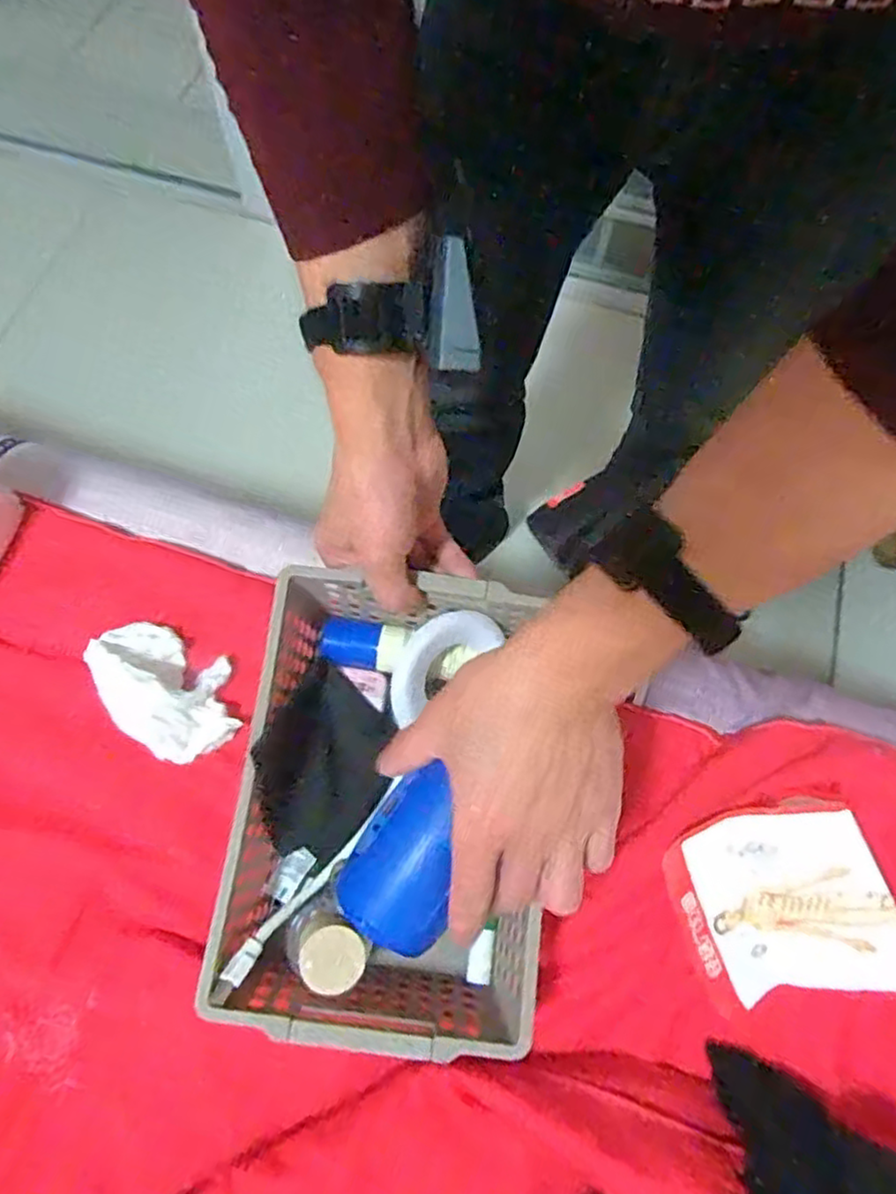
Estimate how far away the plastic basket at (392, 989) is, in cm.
44.8
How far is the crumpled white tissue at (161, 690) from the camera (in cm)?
49.2
